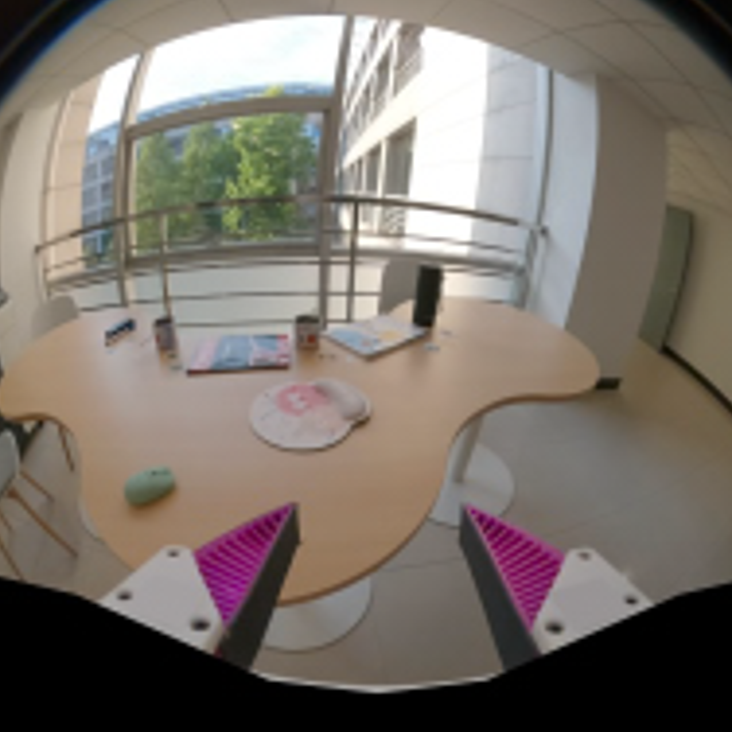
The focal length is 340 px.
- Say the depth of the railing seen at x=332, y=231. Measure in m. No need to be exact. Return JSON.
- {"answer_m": 2.1}
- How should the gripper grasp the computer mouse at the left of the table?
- Gently, by its sides
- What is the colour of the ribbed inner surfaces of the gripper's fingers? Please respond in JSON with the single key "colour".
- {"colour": "magenta"}
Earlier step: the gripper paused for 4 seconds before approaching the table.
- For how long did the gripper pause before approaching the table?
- The gripper paused for 4 seconds.
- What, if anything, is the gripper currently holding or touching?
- The gripper is not holding or touching anything.
